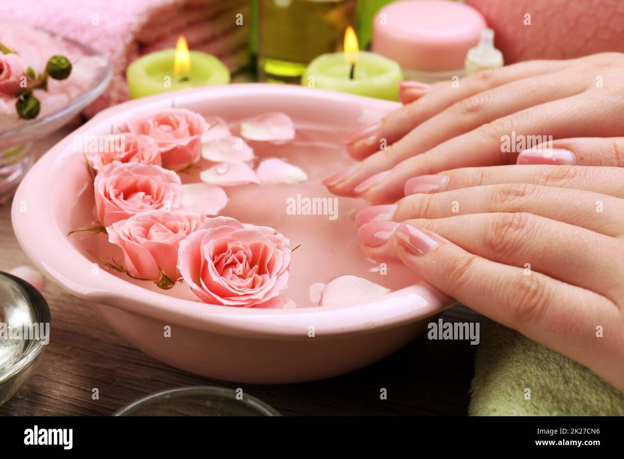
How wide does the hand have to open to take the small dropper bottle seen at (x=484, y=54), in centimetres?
2.7 centimetres.
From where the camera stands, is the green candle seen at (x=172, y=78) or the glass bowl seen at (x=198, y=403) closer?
The glass bowl.
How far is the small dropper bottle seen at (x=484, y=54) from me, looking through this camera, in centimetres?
71.7 centimetres.
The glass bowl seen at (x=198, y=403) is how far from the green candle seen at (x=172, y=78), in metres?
0.306 metres.
